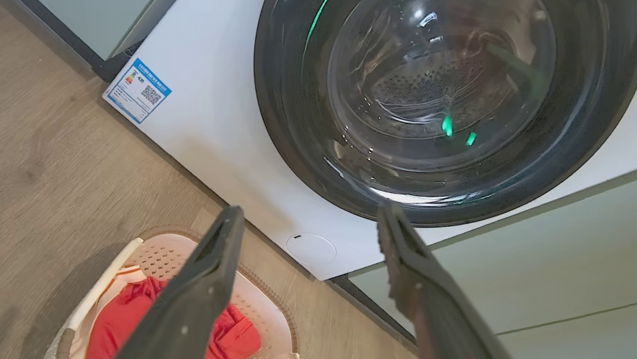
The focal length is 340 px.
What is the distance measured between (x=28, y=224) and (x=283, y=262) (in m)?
0.483

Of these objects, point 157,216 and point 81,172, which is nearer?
point 81,172

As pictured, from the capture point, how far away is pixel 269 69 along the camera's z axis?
0.452 metres

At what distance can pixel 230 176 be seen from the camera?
0.644 meters

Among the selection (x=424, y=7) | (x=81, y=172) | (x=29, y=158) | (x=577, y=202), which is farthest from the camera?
(x=577, y=202)

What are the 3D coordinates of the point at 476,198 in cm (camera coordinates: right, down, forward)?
(25.0, 3.0, 53.3)

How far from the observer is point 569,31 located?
0.377 metres

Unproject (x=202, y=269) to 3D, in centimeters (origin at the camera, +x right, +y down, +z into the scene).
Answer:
(-2.7, 2.1, 8.0)

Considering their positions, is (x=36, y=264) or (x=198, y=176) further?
(x=198, y=176)

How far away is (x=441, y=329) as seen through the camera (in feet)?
0.227

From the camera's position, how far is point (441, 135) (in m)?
0.526

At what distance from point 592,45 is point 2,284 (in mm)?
754

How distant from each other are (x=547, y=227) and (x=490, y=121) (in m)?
0.282

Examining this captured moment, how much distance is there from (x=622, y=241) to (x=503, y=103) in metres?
0.412

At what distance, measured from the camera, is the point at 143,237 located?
1.321ft

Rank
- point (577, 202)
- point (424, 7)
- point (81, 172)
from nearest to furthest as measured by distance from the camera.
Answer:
point (424, 7) → point (81, 172) → point (577, 202)

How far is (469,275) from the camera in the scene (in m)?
0.753

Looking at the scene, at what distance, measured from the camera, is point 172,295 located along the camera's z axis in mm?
73

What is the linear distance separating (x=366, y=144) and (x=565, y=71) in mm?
275

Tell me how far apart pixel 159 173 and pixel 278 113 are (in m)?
0.290

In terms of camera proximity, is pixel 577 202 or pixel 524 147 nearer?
pixel 524 147

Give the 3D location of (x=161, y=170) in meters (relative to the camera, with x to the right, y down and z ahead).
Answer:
(-0.298, -0.017, 0.637)

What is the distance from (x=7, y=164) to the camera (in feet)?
1.477
